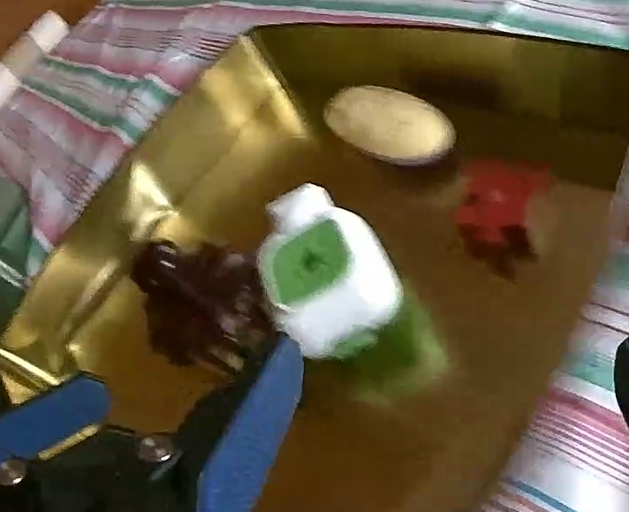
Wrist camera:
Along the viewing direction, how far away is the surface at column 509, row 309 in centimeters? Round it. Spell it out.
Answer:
twenty-one centimetres
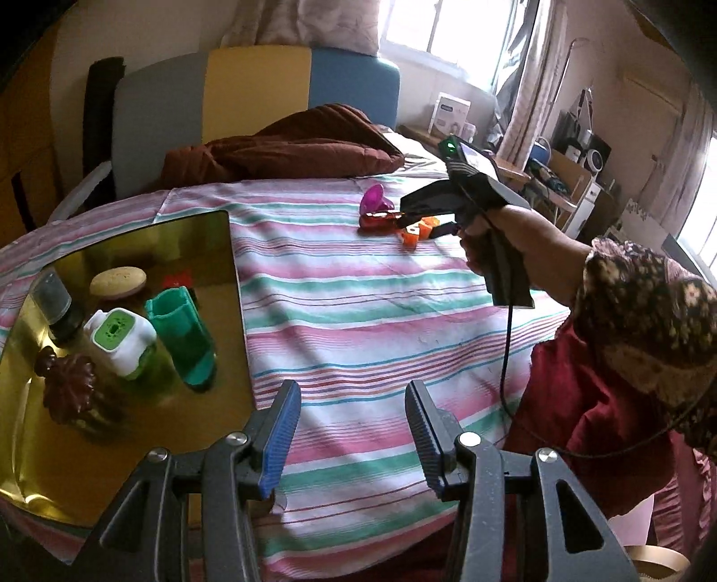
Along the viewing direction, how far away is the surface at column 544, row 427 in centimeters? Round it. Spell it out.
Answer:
nineteen centimetres
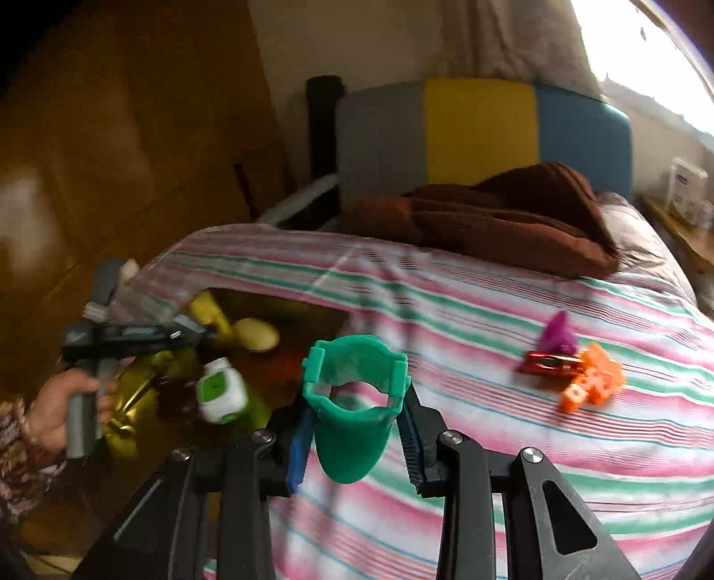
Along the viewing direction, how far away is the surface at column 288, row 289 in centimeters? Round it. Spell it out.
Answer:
forty-two centimetres
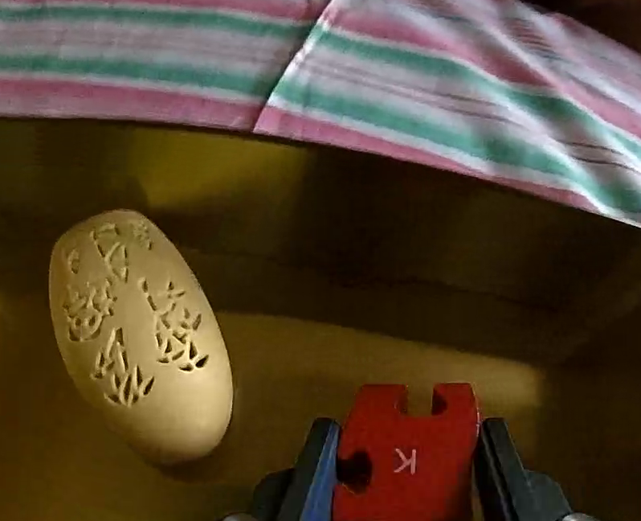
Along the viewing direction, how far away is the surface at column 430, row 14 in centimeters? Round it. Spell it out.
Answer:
twenty-four centimetres
